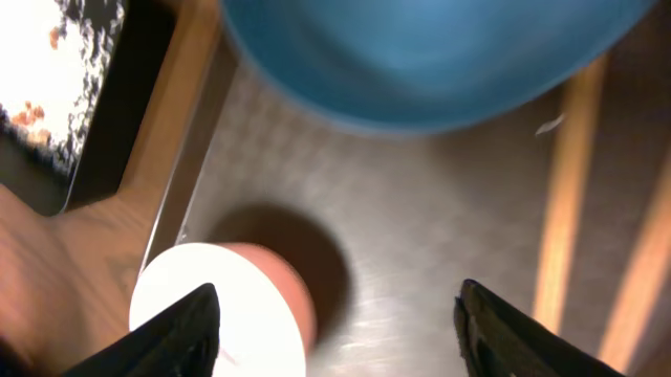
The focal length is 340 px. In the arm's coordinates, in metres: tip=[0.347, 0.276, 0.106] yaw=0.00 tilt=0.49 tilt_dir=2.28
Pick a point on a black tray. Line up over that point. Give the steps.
Black tray: at (55, 193)
Where the gripper would land: (395, 234)
Error right in the image: about -0.264 m
Error up in the image: about 0.017 m
Image right, in the arm's axes = (cos(yaw), sin(yaw)) = (cos(0.00), sin(0.00)) = (1.000, 0.000)
Image up, in the arm's axes = (-sin(yaw), cos(yaw)) = (0.000, 1.000)
Move = error right * image right + error up * image up = -0.264 * (1.000, 0.000) + 0.017 * (0.000, 1.000) = (-0.264, 0.017) m
Goal = tip + move = (0.347, 0.276) + (-0.264, 0.017) = (0.083, 0.293) m
Length of the move = sqrt((-0.264)^2 + 0.017^2) = 0.265 m
Already lined up (within 0.02 m)? 0.265 >= 0.02, so no
